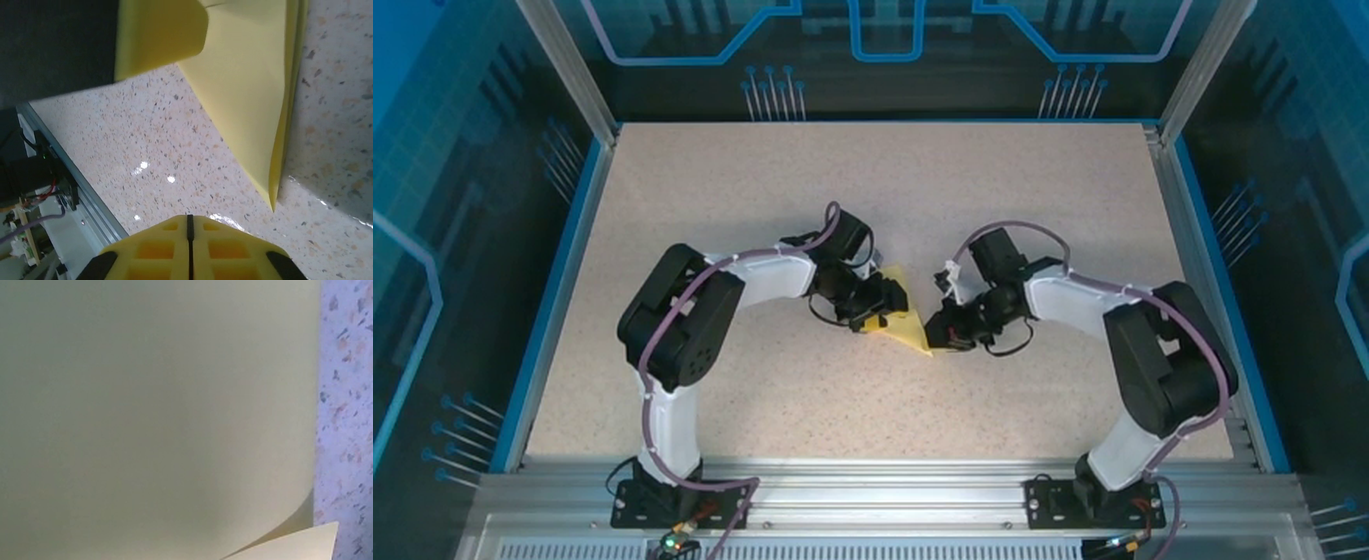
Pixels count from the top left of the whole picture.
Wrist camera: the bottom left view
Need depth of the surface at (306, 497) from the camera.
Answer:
About 112 mm
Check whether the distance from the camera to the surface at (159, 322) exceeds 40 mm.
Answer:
Yes
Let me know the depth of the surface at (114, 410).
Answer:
About 72 mm
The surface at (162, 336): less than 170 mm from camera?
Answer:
Yes
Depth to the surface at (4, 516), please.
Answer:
About 67 mm
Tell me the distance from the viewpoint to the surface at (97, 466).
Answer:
About 74 mm
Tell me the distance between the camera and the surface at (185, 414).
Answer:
About 81 mm
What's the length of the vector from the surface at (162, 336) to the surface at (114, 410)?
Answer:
About 12 mm
